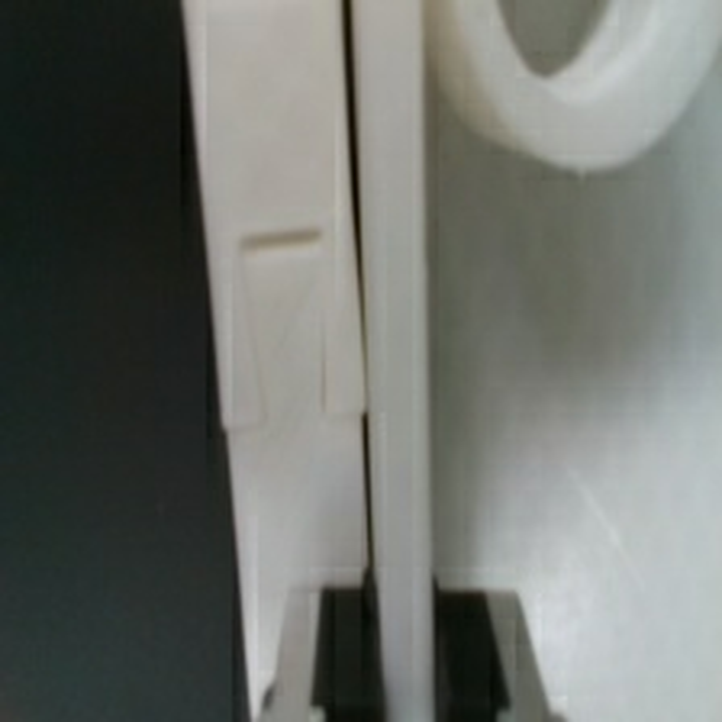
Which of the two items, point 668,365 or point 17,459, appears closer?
point 668,365

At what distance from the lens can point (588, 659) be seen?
0.298ft

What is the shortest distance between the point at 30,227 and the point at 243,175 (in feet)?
0.17

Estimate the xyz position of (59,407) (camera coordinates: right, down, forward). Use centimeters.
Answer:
(-6.2, 0.6, 10.4)

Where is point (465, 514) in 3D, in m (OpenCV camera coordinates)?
(0.017, 0.015, 0.087)

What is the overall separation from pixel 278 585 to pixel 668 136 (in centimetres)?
6.9

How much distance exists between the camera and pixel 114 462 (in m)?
0.11

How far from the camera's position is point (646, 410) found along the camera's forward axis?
8.5 cm

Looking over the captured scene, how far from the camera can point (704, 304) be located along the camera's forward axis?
0.272 ft

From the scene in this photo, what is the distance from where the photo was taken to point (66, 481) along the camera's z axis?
0.350ft

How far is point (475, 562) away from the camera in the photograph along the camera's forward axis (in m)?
0.09

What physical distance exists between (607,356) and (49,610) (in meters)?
0.12

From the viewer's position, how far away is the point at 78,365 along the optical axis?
0.338 feet

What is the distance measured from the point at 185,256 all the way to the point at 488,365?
59 mm

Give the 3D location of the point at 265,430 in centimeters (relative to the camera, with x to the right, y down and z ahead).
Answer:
(-1.6, 0.7, 7.9)

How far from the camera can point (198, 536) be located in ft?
0.36

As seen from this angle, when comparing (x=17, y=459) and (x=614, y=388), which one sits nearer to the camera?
(x=614, y=388)

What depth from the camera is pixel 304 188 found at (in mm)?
74

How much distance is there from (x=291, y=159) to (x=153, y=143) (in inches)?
1.50

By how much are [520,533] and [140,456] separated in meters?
0.08

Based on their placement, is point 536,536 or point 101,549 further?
point 101,549
